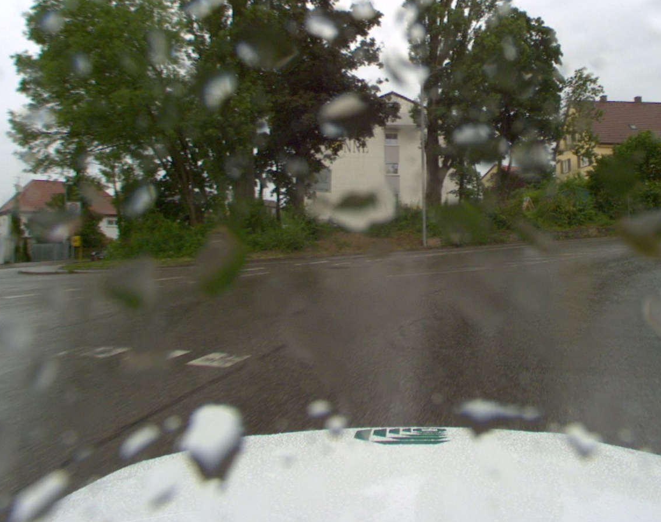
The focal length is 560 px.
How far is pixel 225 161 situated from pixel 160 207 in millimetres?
13362

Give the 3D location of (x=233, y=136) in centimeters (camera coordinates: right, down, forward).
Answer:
(-367, -485, 2229)

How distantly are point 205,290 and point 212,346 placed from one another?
5.52 m

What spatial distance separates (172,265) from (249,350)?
15896 millimetres

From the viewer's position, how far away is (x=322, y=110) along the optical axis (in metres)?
23.9

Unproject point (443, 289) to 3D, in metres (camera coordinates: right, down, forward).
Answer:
(2.29, 0.56, 11.08)

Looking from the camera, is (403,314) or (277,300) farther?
(277,300)

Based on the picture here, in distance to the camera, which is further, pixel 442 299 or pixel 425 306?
pixel 442 299

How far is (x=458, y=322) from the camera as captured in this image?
7979 millimetres

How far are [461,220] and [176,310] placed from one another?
21.4 metres

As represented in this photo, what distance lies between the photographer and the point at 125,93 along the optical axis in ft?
66.8

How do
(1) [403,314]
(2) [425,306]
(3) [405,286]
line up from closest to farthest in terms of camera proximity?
(1) [403,314]
(2) [425,306]
(3) [405,286]

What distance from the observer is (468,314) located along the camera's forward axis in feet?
27.7

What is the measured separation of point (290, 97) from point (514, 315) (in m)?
17.3

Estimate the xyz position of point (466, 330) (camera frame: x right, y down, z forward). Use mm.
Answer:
(1794, 887, 7278)

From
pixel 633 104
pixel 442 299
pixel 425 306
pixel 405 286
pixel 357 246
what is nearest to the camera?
pixel 425 306

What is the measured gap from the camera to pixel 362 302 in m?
9.84

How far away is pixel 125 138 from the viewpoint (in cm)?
2324

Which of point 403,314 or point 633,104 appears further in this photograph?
point 633,104

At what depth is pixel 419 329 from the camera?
7.44m

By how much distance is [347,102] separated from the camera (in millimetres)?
24143

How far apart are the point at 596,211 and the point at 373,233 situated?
57.9 feet

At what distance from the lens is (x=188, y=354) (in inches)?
252
